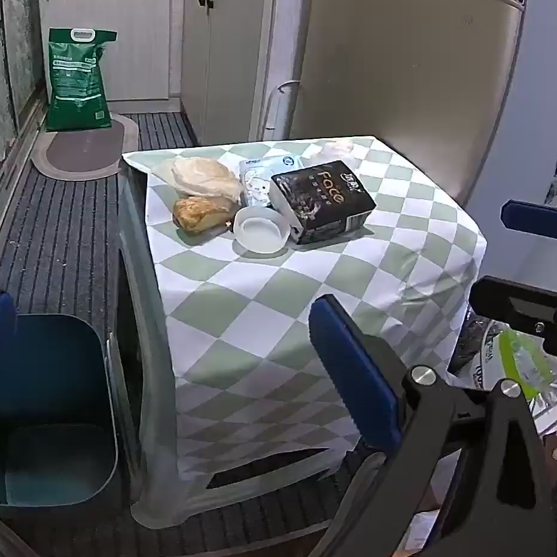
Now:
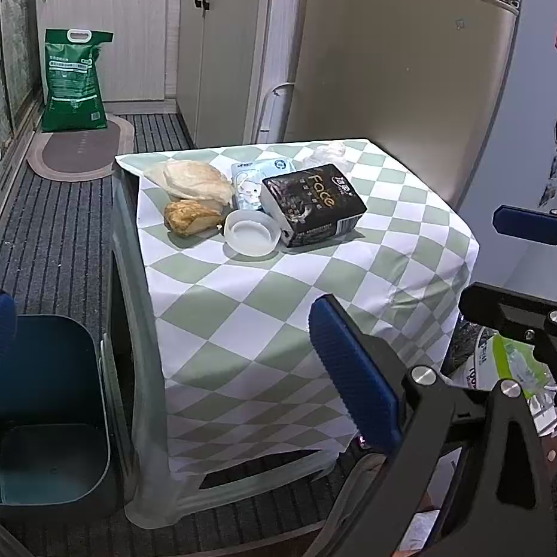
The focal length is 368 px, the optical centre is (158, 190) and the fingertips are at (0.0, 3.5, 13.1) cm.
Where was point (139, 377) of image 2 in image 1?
[148, 376]
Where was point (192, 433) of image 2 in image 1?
[202, 432]
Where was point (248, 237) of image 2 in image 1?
[257, 233]
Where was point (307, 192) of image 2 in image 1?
[316, 188]
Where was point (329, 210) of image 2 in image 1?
[338, 207]
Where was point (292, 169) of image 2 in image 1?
[300, 165]
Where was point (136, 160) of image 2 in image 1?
[144, 158]
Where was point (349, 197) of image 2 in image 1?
[358, 193]
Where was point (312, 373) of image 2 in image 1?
[321, 371]
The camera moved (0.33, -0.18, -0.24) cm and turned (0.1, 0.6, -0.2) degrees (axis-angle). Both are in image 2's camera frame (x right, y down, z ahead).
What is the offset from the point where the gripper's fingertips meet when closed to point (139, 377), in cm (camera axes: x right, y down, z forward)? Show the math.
Same point in image 1: (148, 376)
Lens distortion: too large to triangulate
Estimated depth ≈ 25.9 cm
Right of the camera ≈ -1.5 cm
Down from the camera ≈ 14.4 cm
From the fingertips = (right, down, depth) - fingertips = (-1.5, 14.4, 25.9) - (0.0, 3.5, 13.1) = (-1.5, 10.9, 12.8) cm
Would the fingertips close on that exact spot? no
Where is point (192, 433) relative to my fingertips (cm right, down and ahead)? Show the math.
Same point in image 1: (202, 432)
Lens distortion: too large to triangulate
Estimated depth ≈ 21.2 cm
Right of the camera ≈ 2.3 cm
Down from the camera ≈ 16.7 cm
From the fingertips = (right, down, depth) - fingertips = (2.3, 16.7, 21.2) - (0.0, 3.5, 13.1) = (2.3, 13.2, 8.1) cm
Would the fingertips close on that exact spot? no
